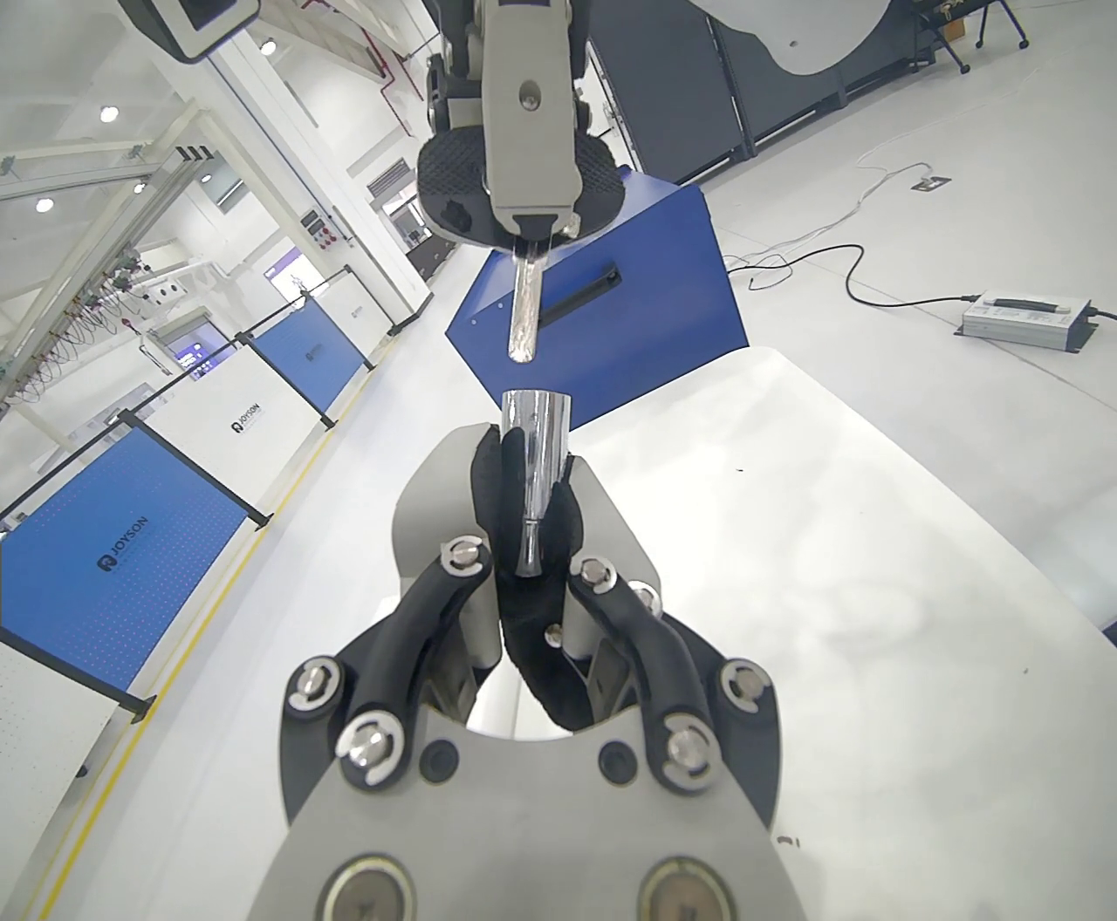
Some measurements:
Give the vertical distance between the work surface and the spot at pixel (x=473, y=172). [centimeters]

About 34.0 cm

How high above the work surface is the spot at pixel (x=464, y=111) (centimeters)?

About 35.5 cm

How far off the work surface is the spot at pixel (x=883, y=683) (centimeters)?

About 0.0 cm

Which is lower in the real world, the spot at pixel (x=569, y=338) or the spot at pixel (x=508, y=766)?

The spot at pixel (x=569, y=338)

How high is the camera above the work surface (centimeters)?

About 33.2 cm

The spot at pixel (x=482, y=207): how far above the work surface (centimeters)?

About 33.2 cm

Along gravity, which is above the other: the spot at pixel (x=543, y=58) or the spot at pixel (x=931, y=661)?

The spot at pixel (x=543, y=58)

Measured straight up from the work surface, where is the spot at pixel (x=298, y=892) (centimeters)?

About 28.7 cm

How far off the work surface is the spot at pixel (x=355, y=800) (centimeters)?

About 28.6 cm

